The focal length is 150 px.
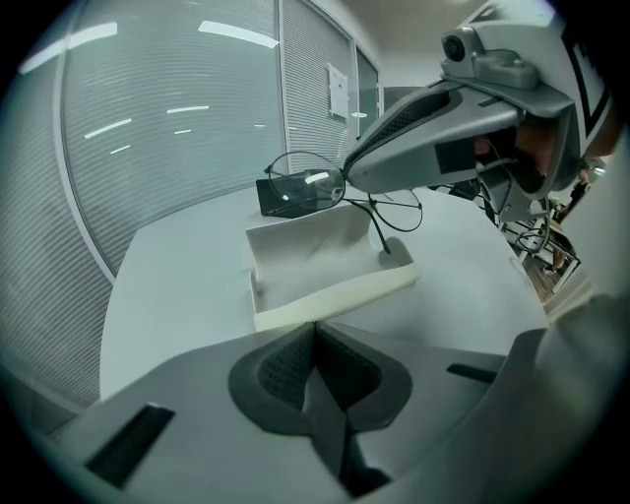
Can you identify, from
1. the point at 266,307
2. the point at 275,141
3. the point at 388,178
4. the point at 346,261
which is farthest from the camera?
the point at 275,141

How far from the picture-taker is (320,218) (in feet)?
0.561

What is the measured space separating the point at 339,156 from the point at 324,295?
1.579 metres

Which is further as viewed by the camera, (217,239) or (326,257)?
(217,239)

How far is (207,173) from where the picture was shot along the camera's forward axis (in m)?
0.560

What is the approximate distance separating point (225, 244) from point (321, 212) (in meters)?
0.181

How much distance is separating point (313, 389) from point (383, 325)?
7.3 cm

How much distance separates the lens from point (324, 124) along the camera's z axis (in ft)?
3.391

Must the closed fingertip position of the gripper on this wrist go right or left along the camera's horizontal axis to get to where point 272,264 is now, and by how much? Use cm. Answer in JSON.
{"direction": "left", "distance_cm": 6.0}

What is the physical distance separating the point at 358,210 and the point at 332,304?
121mm

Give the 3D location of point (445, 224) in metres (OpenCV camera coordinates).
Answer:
(0.293, -0.059, 0.268)

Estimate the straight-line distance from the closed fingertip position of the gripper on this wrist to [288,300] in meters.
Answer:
0.043

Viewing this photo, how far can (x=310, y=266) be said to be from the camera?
17.9cm

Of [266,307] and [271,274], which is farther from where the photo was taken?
[271,274]

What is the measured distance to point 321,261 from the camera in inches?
7.30

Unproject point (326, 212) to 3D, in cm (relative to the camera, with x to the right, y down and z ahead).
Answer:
(1.4, -4.5, 16.9)

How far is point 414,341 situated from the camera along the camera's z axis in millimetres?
95

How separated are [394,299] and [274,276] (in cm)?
13.0

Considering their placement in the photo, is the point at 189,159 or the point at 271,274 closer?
the point at 271,274

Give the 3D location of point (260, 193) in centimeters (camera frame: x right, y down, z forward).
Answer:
(-11.9, -12.7, 30.7)

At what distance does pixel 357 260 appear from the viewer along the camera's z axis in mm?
184

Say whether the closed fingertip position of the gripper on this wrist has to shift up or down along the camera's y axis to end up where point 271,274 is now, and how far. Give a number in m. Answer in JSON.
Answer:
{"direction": "up", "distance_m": 0.026}

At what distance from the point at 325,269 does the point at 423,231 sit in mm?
214

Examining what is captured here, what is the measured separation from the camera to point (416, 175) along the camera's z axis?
6.8cm

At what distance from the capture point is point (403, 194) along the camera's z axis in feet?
1.565

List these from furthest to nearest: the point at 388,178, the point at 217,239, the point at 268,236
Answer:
the point at 217,239 > the point at 268,236 > the point at 388,178

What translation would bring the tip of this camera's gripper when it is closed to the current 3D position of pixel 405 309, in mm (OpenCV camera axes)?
(76, 1, 10)
